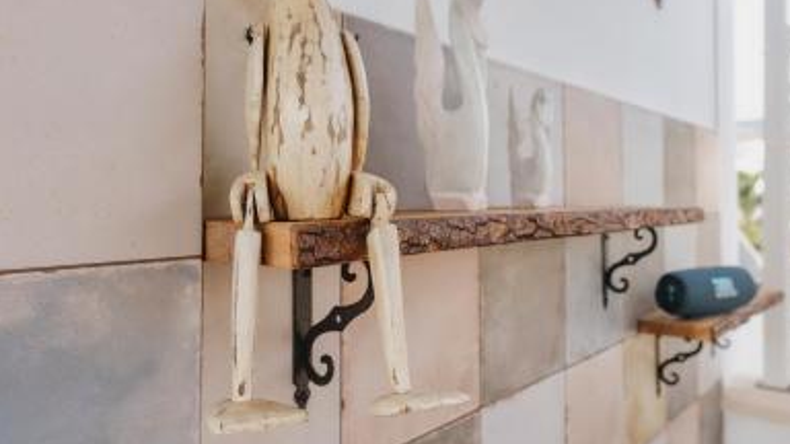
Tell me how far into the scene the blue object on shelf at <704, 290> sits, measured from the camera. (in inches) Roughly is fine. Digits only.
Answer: 62
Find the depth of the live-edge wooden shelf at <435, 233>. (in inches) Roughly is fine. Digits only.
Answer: 28
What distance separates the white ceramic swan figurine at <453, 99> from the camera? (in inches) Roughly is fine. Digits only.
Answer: 35
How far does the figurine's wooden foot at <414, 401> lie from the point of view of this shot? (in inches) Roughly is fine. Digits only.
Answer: 24
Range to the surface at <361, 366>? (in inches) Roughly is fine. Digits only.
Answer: 33
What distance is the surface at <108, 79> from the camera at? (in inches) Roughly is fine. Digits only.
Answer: 25
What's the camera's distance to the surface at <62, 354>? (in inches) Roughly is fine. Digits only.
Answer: 23
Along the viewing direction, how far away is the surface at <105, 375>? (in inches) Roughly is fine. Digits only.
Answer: 24
